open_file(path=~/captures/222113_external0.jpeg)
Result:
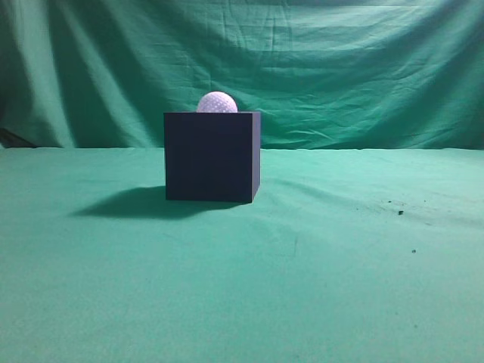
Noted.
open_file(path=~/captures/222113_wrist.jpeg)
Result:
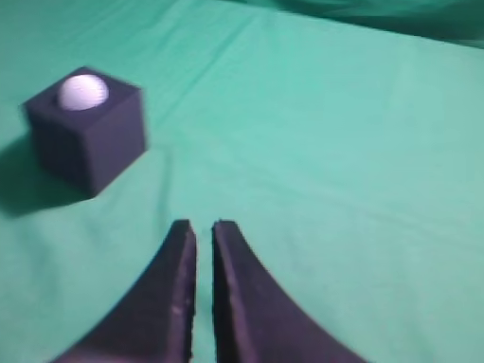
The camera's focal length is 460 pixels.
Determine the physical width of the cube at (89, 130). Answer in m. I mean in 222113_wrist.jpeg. 0.120
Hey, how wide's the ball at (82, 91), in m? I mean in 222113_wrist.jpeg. 0.046
